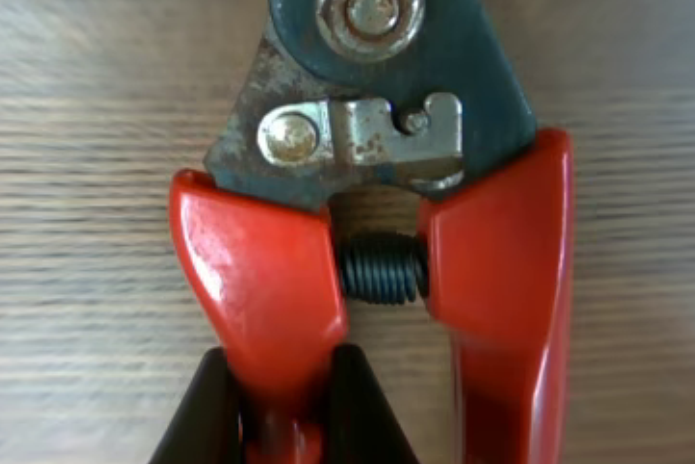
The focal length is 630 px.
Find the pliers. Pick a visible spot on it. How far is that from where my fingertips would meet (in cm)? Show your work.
Where the fingertips would meet: at (282, 377), depth ≈ 9.5 cm
Pliers: at (380, 99), depth ≈ 8.1 cm
Ahead = object depth − fingertip depth = 8.1 − 9.5 = -1.4 cm
Right of the fingertips ≈ 1.3 cm
Down from the fingertips ≈ -4.1 cm
Straight-line distance = √(ahead² + right² + down²) = √((-1.4)² + 1.3² + (-4.1)²) = 4.5 cm
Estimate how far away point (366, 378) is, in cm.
8.1
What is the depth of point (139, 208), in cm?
10.4
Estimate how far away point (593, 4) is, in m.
0.10
